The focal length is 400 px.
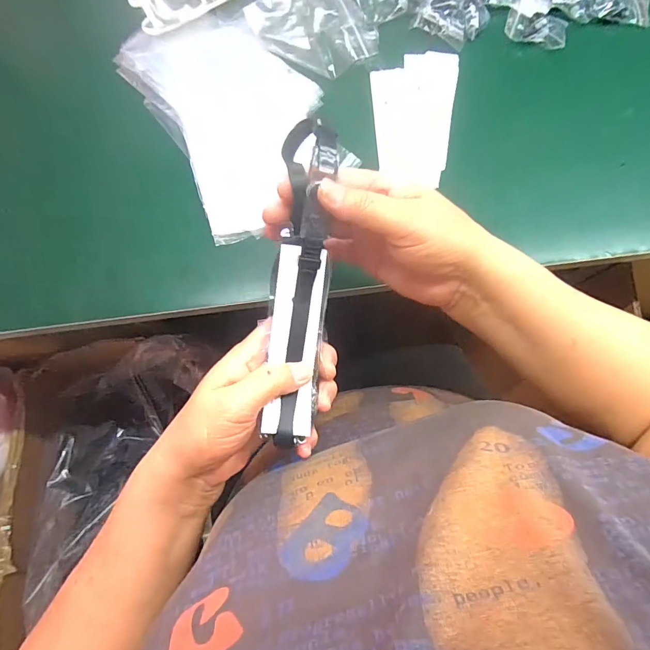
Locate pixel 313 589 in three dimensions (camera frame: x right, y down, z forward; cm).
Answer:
(-0.5, 12.8, 19.1)

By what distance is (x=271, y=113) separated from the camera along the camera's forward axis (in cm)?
40.7

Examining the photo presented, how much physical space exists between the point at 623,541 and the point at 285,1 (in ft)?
1.646

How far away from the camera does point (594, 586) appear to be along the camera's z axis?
0.484ft

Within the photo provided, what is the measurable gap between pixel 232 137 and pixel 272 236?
17.0cm

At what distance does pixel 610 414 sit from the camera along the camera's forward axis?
29.8cm

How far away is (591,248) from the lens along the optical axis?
372 mm

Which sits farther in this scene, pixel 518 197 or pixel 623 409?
pixel 518 197

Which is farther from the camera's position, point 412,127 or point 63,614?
point 412,127

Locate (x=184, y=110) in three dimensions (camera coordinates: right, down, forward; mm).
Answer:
(-144, -220, 408)

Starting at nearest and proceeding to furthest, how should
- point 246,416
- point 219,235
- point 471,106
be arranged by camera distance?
1. point 246,416
2. point 219,235
3. point 471,106

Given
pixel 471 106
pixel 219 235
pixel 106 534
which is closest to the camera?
pixel 106 534

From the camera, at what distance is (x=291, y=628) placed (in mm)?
175

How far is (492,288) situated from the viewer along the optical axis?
27.3 cm

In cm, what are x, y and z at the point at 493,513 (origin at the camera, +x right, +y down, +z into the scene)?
(8.1, 9.0, 19.0)

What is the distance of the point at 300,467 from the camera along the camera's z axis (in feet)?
0.895

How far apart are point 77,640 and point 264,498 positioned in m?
0.159

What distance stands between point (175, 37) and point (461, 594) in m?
0.548

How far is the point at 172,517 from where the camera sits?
0.275m

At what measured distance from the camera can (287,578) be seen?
20.0cm

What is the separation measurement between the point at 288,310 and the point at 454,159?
248 millimetres

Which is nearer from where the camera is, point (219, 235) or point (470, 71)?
point (219, 235)

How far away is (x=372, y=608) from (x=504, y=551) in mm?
63
